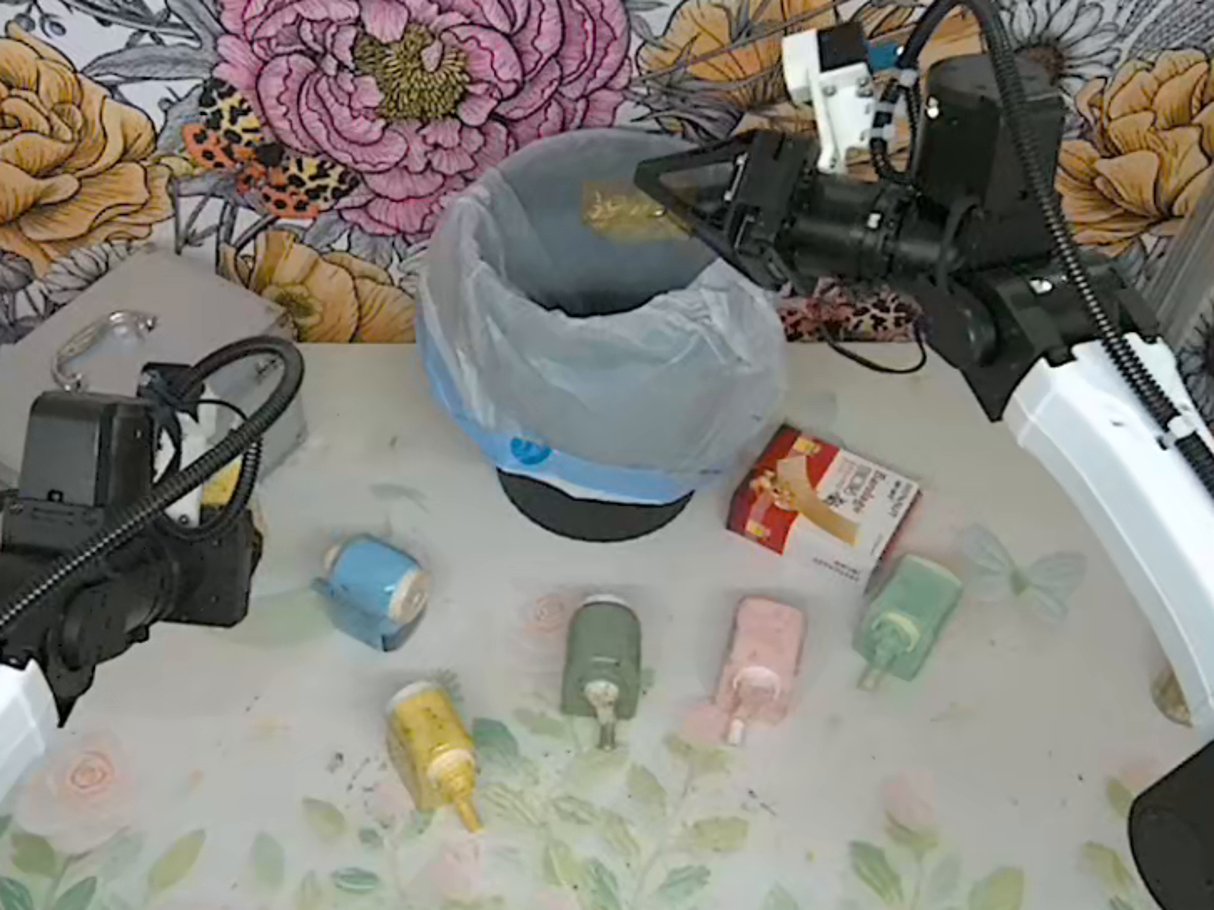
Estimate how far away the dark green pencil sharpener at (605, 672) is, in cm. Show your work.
Endpoints: (605, 595), (605, 748)
Actual size ≈ 11.6 cm
Size in pixels = 748 - 595 = 153 px
Focal length ≈ 1270 px
Distance = focal length × actual size / size in pixels = 1270 × 11.6 / 153 = 96.3 cm
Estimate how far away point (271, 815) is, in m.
0.942
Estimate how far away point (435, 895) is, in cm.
89.8
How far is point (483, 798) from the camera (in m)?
0.942
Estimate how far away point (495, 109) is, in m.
1.068
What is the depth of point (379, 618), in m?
0.982
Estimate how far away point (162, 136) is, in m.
1.089
